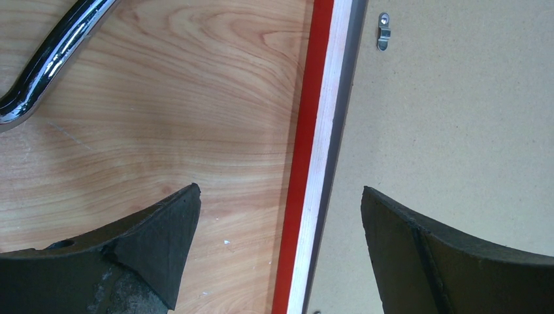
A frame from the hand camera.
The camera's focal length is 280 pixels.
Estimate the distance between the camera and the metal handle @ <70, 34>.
Roughly 4.7 inches from the viewpoint.
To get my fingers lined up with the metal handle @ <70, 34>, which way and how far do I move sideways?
3.5 inches left, approximately.
